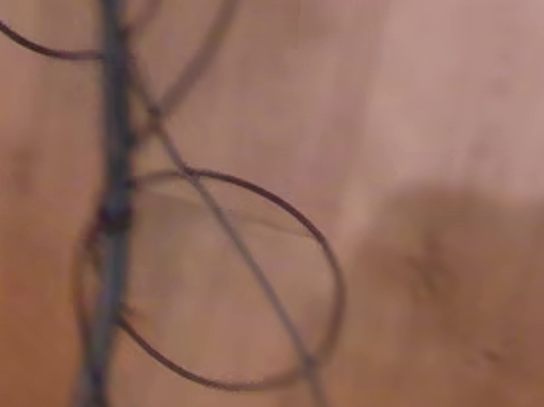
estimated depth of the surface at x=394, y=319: 114.5 centimetres
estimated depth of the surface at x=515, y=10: 103.8 centimetres
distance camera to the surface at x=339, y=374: 117.4 centimetres
